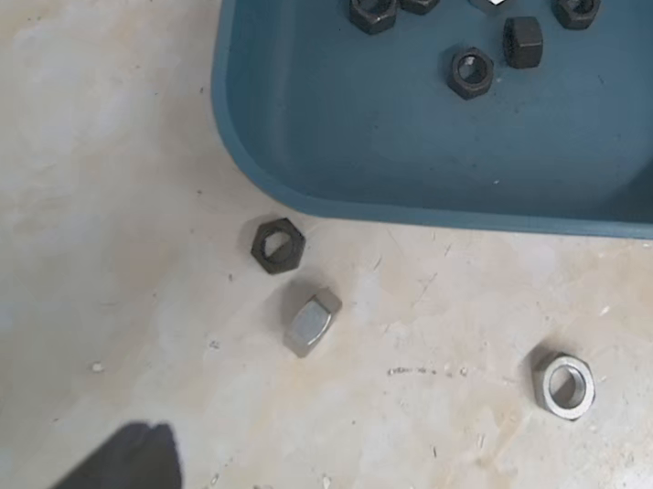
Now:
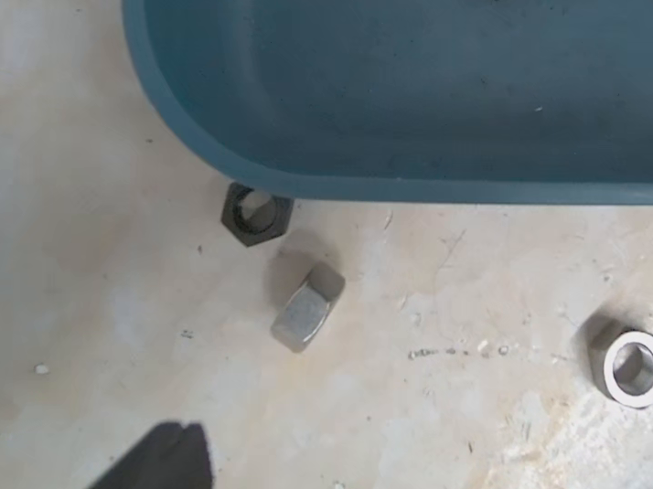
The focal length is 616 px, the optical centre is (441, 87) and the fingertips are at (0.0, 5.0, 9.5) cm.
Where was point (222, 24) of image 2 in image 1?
[264, 107]
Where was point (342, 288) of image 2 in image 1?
[339, 311]
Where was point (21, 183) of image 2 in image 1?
[98, 219]
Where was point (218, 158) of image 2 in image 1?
[267, 186]
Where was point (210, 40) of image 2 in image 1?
[256, 116]
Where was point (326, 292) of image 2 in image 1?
[329, 307]
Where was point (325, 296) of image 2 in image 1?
[327, 311]
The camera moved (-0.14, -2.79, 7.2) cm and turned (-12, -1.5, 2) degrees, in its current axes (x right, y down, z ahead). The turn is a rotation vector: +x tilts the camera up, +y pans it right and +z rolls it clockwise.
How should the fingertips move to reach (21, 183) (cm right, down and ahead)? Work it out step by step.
In image 1: (98, 219)
Lens distortion: small
Corrected for the turn = (98, 219) rotated by (12, 1.5, -2) degrees = (129, 98)
Disparity in x = 129 − 21 = 108 px
Pixels from centre = 129 − 441 = -312 px
Depth = (focal length × move right − pixels from centre × move ahead) ÷ disparity = (616 × (-0.14) − (-312) × 7.2) ÷ 108 = (-86.24 − (-2246.4)) ÷ 108 = 2160.16 ÷ 108 = 20.0 cm
Right of the camera ≈ -13.7 cm
Down from the camera ≈ 2.9 cm
Offset = (right, down, depth) − fingertips = (-13.7, 2.9, 20.0) − (0.0, 5.0, 9.5) = (-13.7, -2.1, 10.5) cm
Between the fingers? no
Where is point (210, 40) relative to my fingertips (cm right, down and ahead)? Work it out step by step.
In image 1: (256, 116)
Lens distortion: small
Corrected for the turn = (256, 116) rotated by (12, 1.5, -2) degrees = (270, -7)
Disparity in x = 270 − 210 = 60 px
Pixels from centre = 270 − 441 = -171 px
Depth = (focal length × move right − pixels from centre × move ahead) ÷ disparity = (616 × (-0.14) − (-171) × 7.2) ÷ 60 = (-86.24 − (-1231.2)) ÷ 60 = 1144.96 ÷ 60 = 19.1 cm
Right of the camera = (x − centre x) × depth ÷ focal length = (210 − 441) × 19.1 ÷ 616 = -7.2 cm
Down from the camera = (y − centre y) × depth ÷ focal length = (40 − 87) × 19.1 ÷ 616 = -1.5 cm
Offset = (right, down, depth) − fingertips = (-7.2, -1.5, 19.1) − (0.0, 5.0, 9.5) = (-7.2, -6.5, 9.6) cm
Between the fingers? no
